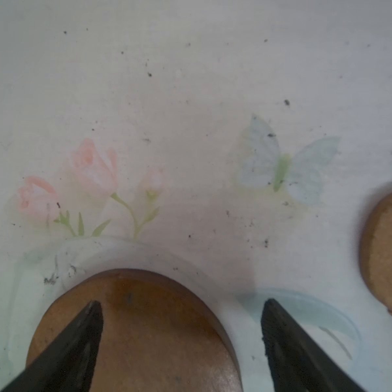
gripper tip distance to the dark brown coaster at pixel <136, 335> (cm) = 2.6
